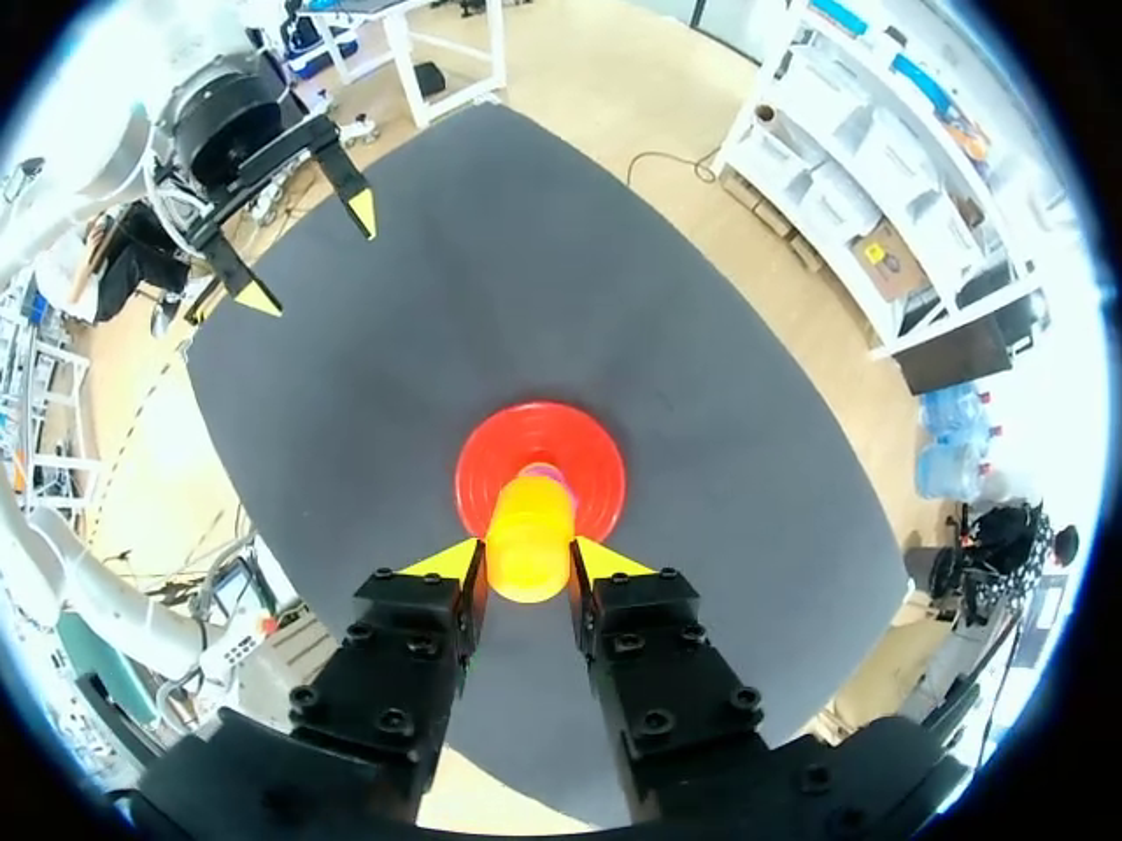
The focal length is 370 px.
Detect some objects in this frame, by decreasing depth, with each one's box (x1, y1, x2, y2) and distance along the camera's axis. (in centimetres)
1. cardboard box: [721, 168, 763, 210]; 113.0 cm
2. cardboard box: [754, 200, 792, 238]; 110.3 cm
3. cardboard box: [789, 233, 824, 273]; 107.1 cm
4. white storage bin: [731, 119, 826, 191]; 90.9 cm
5. red plate: [456, 401, 626, 541]; 36.2 cm

